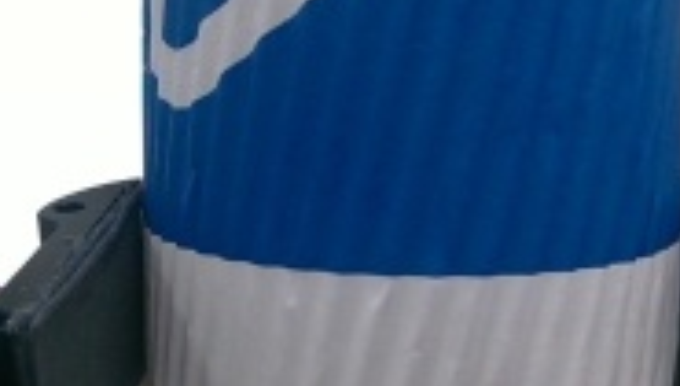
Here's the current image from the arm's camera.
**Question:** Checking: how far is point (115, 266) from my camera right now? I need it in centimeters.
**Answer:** 8.7

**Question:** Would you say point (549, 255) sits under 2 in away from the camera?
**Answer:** No

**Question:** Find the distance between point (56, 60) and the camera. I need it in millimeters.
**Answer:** 444

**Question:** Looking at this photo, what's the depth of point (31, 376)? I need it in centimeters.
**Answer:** 7.1

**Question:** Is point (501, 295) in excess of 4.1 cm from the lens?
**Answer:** Yes

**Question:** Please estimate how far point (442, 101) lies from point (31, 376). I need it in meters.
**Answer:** 0.045

